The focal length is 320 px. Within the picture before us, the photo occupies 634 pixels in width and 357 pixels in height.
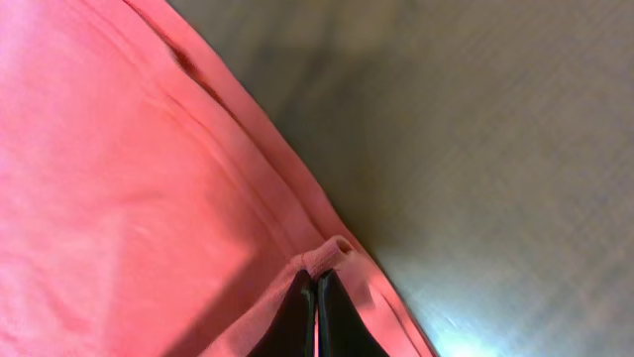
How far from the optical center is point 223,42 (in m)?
0.148

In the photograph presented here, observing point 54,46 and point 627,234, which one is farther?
point 54,46

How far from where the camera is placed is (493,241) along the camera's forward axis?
12.7 centimetres

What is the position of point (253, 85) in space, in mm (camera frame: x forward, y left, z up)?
(145, 28, 41)

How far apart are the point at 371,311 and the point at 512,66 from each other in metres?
0.114

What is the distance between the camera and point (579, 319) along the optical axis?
0.121 metres

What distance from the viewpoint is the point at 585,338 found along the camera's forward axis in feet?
0.395

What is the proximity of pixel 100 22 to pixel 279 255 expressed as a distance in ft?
0.475

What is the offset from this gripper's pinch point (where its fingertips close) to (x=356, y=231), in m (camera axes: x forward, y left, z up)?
(0.041, -0.018, 0.012)

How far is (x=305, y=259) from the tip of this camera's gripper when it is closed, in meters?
0.042

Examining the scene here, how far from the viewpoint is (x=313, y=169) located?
140 mm

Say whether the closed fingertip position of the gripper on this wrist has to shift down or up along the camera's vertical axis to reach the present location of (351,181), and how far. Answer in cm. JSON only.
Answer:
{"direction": "up", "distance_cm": 3.3}

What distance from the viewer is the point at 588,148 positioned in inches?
4.81

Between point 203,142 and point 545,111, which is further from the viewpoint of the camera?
point 203,142

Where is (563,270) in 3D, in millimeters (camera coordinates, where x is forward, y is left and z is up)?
(122, -96, -36)

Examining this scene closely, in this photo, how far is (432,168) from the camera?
0.132 m

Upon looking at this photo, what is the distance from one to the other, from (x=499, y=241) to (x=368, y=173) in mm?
58

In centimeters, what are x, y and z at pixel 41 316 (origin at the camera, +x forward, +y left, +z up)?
(16.1, 13.8, -7.0)

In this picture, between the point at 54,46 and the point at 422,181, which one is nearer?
the point at 422,181

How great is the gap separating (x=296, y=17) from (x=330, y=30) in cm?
1.7

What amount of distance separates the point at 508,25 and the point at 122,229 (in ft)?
0.634

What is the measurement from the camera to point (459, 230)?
0.424ft

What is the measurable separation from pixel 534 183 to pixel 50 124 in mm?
227

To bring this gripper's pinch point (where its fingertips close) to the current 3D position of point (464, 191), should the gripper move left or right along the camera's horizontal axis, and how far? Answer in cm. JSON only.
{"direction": "right", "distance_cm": 6.1}

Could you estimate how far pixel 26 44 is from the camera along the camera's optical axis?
6.54 inches
